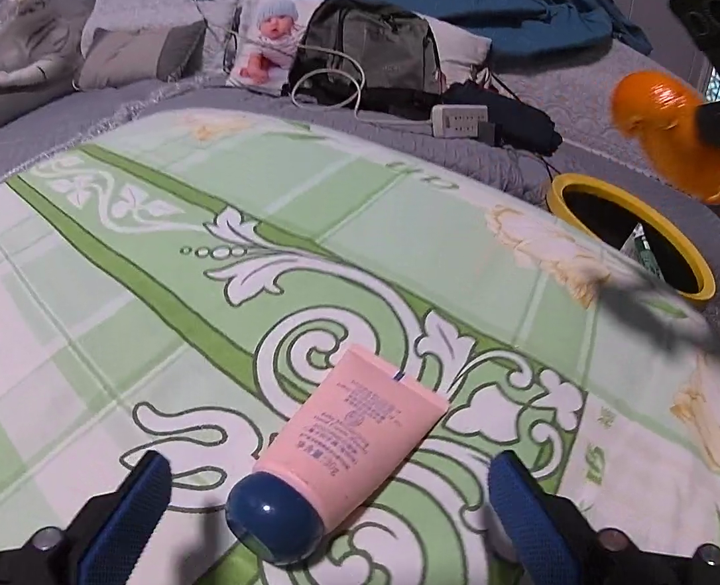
Check whether the camera can see a dark blue cap. Answer yes or no. Answer: Yes
Say whether pixel x=424, y=571 sits closer to the lens than pixel x=59, y=146 does. Answer yes or no. Answer: Yes
In this picture, how far from the camera is the dark bag seen at x=370, y=50? Answer skip if you can't see it. Answer: 104.0 cm
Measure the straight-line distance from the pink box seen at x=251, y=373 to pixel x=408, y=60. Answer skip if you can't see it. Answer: skip
At which pixel can you see a yellow-rimmed trash bin, and how far away, in centimeters? Answer skip if you can't see it. Answer: x=570, y=187, 52.0 cm
Give the pixel coordinates of the green floral blanket. Answer skip if you can't see it. Answer: x=65, y=320
